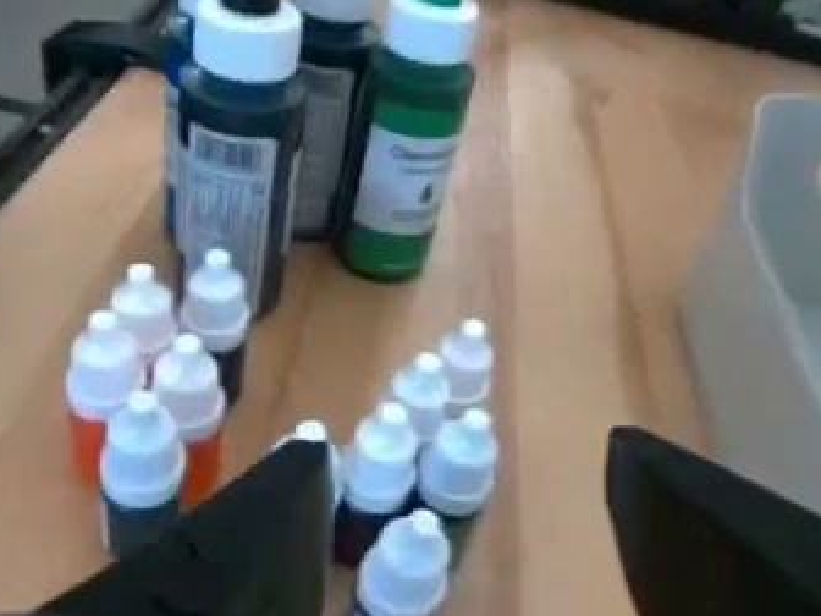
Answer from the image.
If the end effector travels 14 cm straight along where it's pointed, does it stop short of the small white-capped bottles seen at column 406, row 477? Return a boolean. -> false
